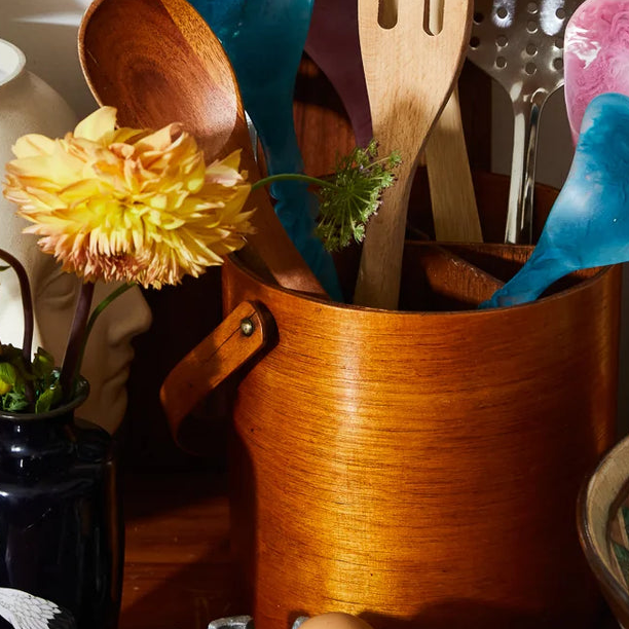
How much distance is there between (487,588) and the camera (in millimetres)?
710

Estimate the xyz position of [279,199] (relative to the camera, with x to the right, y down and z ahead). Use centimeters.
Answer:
(-2, -6, 76)

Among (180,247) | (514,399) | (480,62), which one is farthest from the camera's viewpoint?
(480,62)

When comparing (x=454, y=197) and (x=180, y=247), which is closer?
(x=180, y=247)

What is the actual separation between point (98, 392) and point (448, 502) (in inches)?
8.7

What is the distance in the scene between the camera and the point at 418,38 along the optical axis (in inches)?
29.4

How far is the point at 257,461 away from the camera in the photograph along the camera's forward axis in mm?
728

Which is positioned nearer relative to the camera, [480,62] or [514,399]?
[514,399]

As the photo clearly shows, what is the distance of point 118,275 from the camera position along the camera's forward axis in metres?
0.59

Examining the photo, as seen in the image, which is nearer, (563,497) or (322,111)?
(563,497)

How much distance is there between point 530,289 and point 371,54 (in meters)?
0.15

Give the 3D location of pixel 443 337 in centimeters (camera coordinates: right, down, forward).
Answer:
(6, 1, 66)

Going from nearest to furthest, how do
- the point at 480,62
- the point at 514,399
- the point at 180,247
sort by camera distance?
1. the point at 180,247
2. the point at 514,399
3. the point at 480,62

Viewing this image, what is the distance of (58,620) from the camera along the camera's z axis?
683 mm

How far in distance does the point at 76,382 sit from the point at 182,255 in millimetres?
132

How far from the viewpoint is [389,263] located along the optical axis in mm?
753

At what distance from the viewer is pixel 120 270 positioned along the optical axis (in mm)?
587

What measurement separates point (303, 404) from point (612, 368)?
0.52 ft

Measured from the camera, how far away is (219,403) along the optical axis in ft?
2.78

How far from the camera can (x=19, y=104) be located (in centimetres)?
74

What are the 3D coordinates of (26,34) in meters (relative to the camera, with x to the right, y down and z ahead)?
(-0.17, -0.17, 0.89)

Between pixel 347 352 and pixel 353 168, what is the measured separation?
93 millimetres

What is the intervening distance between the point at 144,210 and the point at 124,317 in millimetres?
238
